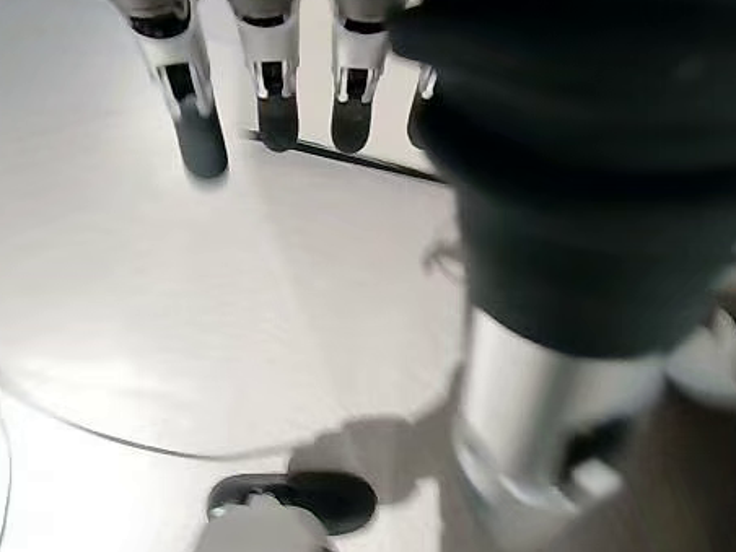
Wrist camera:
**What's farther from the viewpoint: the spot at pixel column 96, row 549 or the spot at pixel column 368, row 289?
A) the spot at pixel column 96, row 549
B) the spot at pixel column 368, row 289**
B)

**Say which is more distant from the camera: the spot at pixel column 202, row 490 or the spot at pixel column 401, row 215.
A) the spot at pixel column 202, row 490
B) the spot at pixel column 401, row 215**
B)

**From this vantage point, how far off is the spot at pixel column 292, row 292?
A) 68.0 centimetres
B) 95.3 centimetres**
A)

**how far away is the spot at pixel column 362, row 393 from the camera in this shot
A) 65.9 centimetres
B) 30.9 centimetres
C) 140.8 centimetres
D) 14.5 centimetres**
A)

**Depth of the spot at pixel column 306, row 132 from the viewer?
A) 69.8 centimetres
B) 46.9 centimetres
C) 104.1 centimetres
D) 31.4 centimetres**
A)

